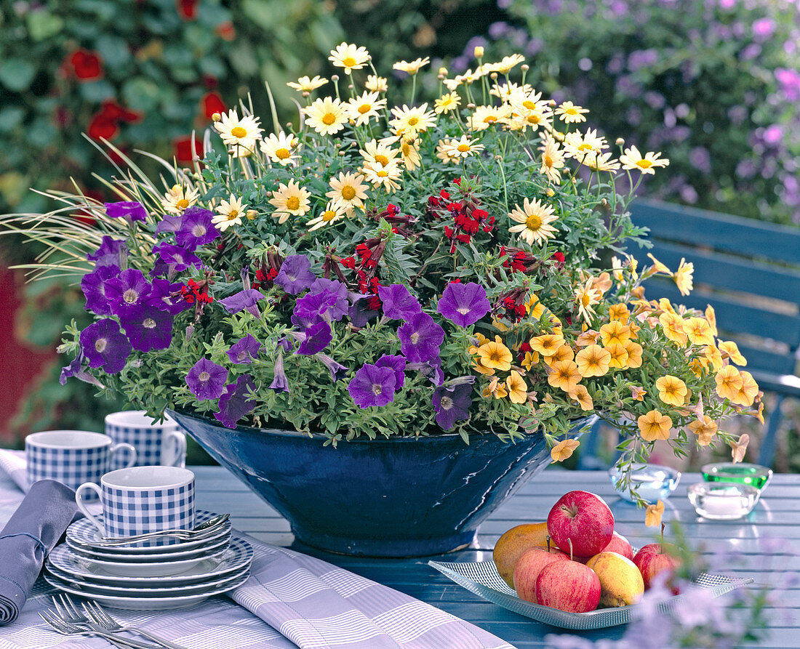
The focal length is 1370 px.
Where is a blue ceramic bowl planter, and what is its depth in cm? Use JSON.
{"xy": [374, 485], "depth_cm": 130.8}
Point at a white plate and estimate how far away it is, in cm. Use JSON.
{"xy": [185, 576], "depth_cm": 125.6}
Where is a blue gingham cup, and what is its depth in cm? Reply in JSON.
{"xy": [142, 501], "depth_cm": 128.3}
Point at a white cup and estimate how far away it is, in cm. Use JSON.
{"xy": [148, 438], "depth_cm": 166.2}
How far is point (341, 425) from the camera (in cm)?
126.3
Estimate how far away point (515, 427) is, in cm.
126.2
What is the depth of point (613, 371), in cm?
130.8
